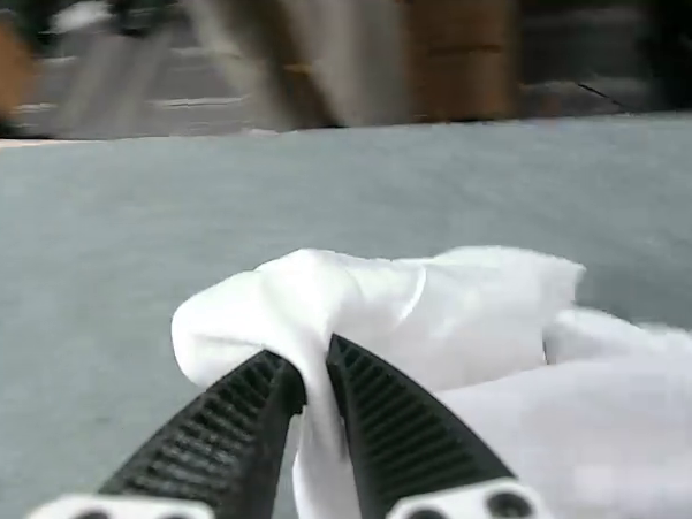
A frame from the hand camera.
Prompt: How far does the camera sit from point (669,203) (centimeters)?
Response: 32.8 centimeters

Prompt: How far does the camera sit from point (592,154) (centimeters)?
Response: 35.8 centimeters

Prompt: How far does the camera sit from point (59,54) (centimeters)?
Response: 194.7 centimeters

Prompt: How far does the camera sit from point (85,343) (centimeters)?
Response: 40.3 centimeters

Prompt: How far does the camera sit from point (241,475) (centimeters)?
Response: 8.5 centimeters

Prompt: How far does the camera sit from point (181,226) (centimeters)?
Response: 42.3 centimeters

